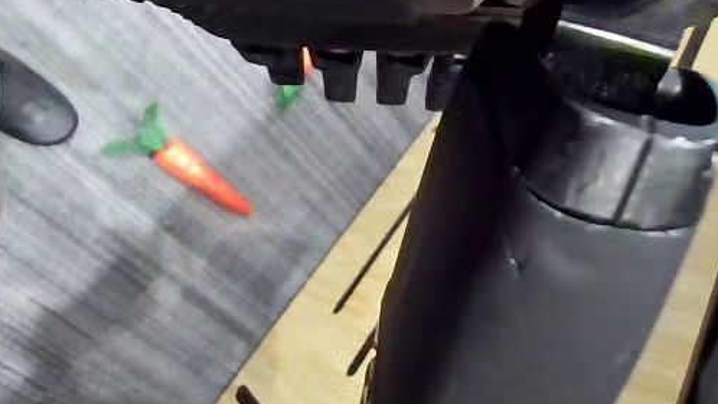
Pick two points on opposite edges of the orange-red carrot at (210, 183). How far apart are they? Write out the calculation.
Real span ~ 15.0 cm
Edges: (163, 148), (250, 213)
Apparent span = sqrt((250 - 163)**2 + (213 - 148)**2) = 109 px
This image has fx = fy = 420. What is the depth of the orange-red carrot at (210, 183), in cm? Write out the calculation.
Distance = focal length * real span / apparent span = 420 * 15.0 / 109 = 57.8 cm
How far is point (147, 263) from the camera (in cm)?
58.0
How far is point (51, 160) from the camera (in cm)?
52.3
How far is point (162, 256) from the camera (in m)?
0.589
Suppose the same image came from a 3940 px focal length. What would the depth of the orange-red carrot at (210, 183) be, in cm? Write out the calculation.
Distance = focal length * real span / apparent span = 3940 * 15.0 / 109 = 542.2 cm
